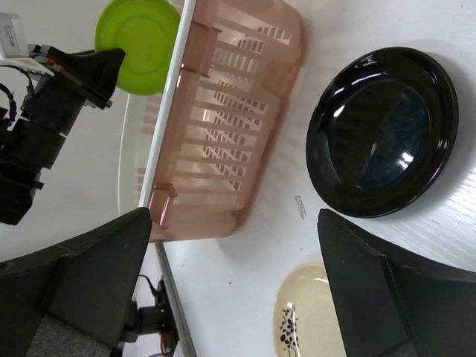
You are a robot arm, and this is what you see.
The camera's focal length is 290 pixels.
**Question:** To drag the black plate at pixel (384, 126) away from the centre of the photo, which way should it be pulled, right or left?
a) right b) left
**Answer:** a

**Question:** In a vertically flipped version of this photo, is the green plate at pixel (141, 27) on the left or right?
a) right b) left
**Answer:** b

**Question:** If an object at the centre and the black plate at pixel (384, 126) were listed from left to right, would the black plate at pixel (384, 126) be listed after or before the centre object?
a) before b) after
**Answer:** b

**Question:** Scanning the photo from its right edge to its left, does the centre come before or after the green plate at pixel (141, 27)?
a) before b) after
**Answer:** a

